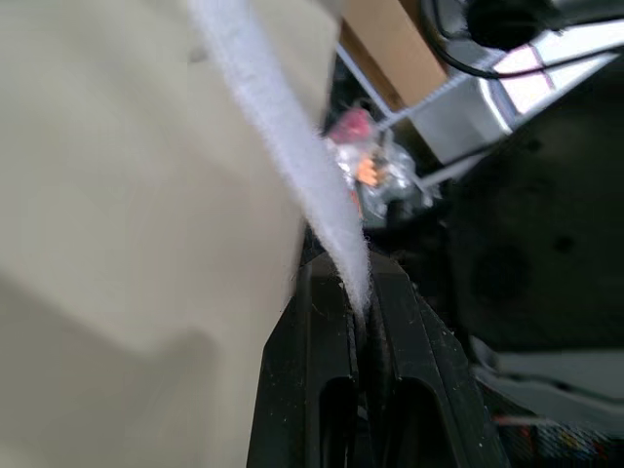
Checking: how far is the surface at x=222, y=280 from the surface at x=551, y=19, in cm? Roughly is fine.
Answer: 29 centimetres
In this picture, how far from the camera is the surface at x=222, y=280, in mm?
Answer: 122 millimetres
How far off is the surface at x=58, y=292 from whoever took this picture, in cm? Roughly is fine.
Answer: 9 centimetres
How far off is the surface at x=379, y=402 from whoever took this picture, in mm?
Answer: 63 millimetres
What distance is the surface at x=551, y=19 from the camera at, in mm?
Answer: 265 millimetres
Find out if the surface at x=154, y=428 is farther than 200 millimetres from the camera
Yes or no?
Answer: no
